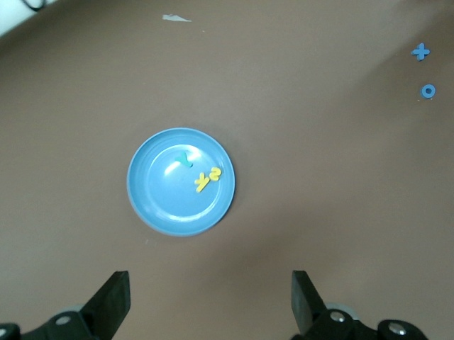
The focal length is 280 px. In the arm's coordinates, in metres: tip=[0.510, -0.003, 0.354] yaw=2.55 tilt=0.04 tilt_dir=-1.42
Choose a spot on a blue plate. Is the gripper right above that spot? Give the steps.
Blue plate: pixel (172, 159)
Where the gripper would land: (228, 195)
Gap right in the image ≈ -0.105 m
Gap up in the image ≈ 0.068 m
Image right, in the arm's axes = (cos(yaw), sin(yaw)) = (cos(2.55), sin(2.55)) = (-0.830, 0.558)
Image up, in the arm's axes = (-sin(yaw), cos(yaw)) = (-0.558, -0.830)
Move = gap right · image right + gap up · image up = -0.105 · (-0.830, 0.558) + 0.068 · (-0.558, -0.830) = (0.049, -0.115) m
New position = tip + move = (0.510, -0.003) + (0.049, -0.115) = (0.559, -0.118) m
Length of the move = √(0.049² + (-0.115)²) = 0.125 m
Lined up (within 0.02 m)? 0.125 ≥ 0.02, so no
